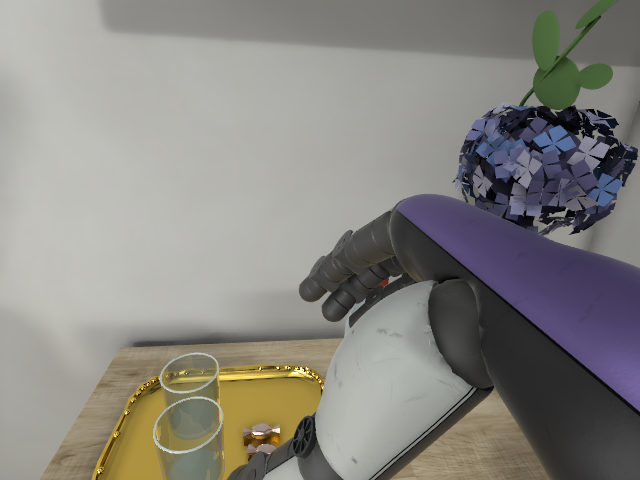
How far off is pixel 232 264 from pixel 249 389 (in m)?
0.199

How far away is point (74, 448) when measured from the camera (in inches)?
17.04

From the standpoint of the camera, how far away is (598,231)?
652mm

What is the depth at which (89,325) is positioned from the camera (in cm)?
60.5

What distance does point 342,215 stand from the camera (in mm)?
588

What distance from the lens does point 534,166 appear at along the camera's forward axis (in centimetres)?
27.8

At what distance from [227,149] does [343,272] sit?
12.77 inches

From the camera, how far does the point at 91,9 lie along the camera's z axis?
17.48 inches

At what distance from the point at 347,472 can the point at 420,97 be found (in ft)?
1.705

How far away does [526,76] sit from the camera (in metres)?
0.541

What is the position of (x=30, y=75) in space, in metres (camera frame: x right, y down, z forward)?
(-0.379, -0.215, 0.462)

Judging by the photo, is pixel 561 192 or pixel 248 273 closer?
pixel 561 192

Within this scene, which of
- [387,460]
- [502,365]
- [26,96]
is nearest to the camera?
[502,365]

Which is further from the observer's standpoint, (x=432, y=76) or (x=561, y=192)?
(x=432, y=76)

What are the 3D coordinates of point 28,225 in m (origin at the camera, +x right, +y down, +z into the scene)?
(-0.439, -0.022, 0.532)

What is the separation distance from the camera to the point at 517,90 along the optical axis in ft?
1.795

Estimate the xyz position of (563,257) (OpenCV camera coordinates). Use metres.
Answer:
(0.071, 0.005, 0.104)

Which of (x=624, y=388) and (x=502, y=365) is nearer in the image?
(x=624, y=388)

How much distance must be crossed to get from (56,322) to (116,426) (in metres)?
0.260

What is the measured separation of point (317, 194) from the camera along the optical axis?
569mm

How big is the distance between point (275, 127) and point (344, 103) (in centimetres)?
10.8

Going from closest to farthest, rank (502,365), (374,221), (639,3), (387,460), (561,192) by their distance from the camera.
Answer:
(502,365) → (387,460) → (374,221) → (561,192) → (639,3)

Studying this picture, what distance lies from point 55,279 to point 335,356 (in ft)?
1.980
